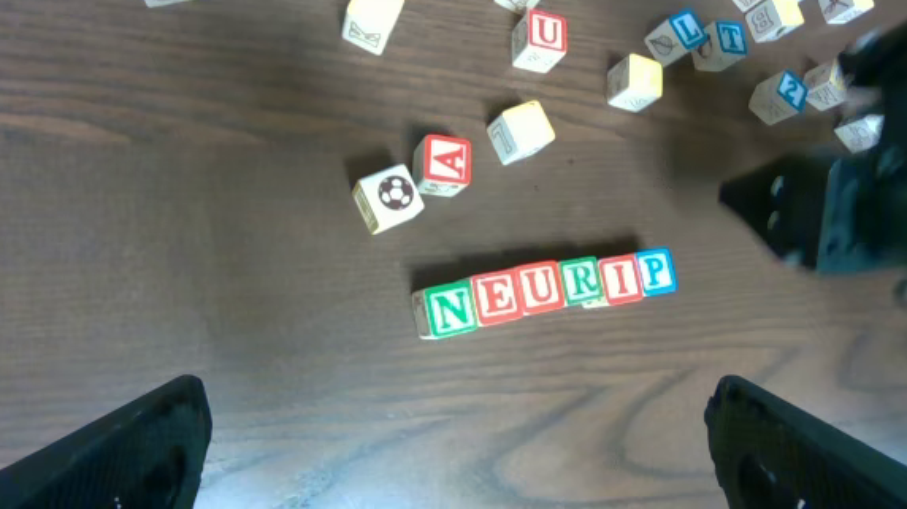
the yellow-faced cube located at (635, 75) axial distance ahead of gripper - 12.8 inches.
shift to point the gripper at the yellow-faced cube located at (635, 75) - Right by 5.3 inches; up by 0.1 inches.
the blue-faced cube located at (715, 56) left or right of hand - Right.
